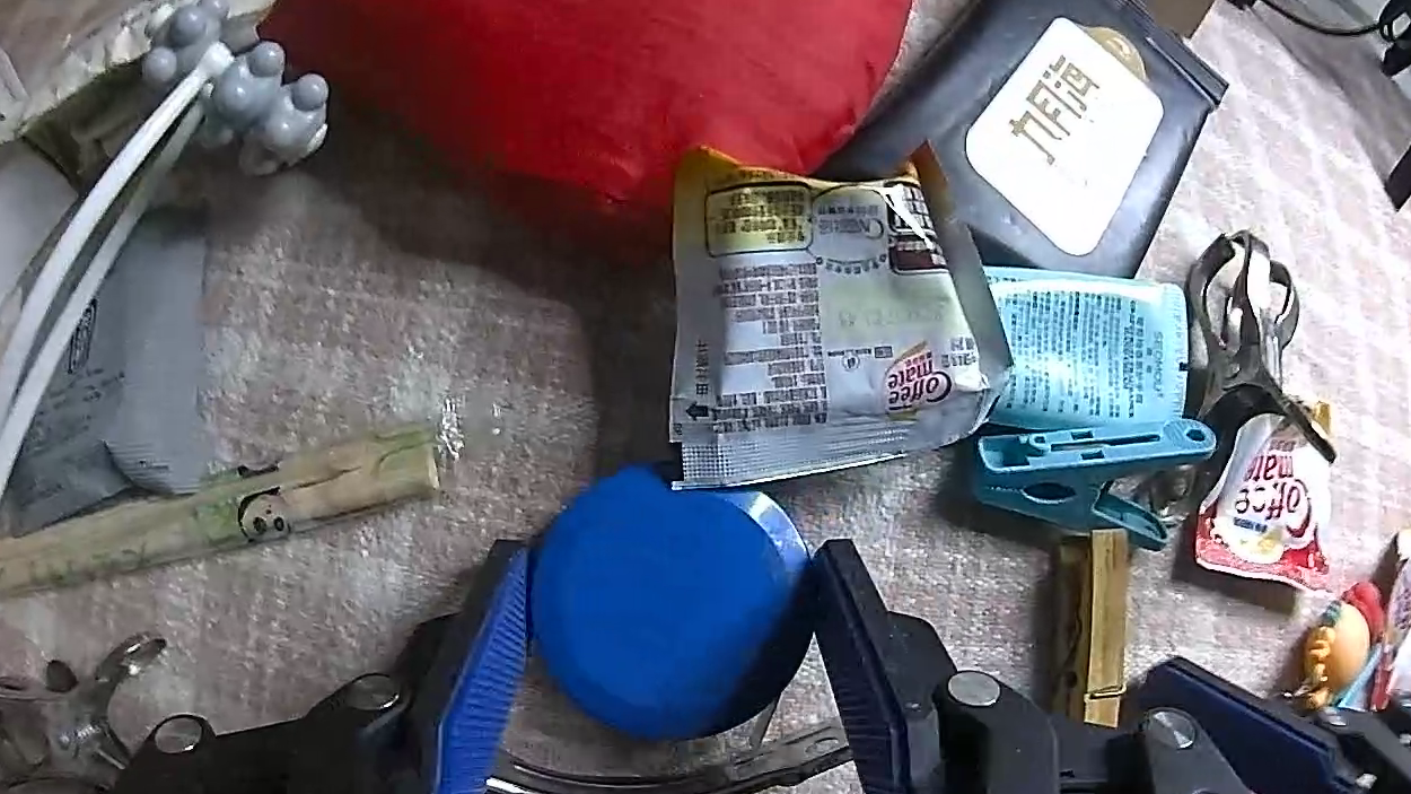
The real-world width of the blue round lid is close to 46 mm.
